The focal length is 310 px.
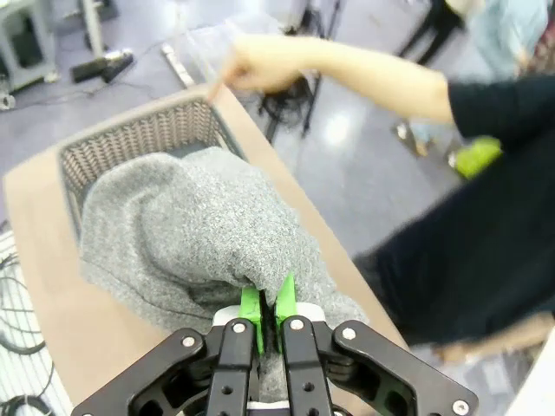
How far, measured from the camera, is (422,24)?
6.699 feet

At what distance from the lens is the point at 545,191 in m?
0.332

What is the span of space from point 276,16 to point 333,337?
294.0 cm

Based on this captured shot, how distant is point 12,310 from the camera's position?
1.724ft

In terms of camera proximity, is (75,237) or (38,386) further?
(38,386)

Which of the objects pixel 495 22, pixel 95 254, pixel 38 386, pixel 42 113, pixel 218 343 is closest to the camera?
pixel 218 343

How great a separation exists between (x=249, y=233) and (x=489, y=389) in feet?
6.867

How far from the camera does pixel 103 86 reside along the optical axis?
5.600 feet

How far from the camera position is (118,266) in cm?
14.6

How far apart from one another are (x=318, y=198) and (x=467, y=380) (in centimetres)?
137.7

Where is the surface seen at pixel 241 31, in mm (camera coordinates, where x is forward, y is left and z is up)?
(2041, 270, 1371)

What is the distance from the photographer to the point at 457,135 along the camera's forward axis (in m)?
2.288

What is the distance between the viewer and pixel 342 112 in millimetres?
2044

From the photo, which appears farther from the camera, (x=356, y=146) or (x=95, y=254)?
(x=356, y=146)

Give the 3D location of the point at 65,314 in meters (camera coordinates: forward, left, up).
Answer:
(0.454, 0.378, -0.172)

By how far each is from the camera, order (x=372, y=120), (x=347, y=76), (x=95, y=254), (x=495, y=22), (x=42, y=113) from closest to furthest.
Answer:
(x=95, y=254) < (x=347, y=76) < (x=495, y=22) < (x=42, y=113) < (x=372, y=120)

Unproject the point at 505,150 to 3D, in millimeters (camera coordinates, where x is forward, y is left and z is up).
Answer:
(412, -369, 110)

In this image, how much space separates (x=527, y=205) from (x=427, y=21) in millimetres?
2396

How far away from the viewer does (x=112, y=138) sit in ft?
1.654

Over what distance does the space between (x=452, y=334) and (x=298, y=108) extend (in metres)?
1.693

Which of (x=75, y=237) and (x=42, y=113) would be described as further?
(x=42, y=113)

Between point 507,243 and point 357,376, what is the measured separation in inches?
18.18

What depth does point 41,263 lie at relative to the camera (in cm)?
47.5
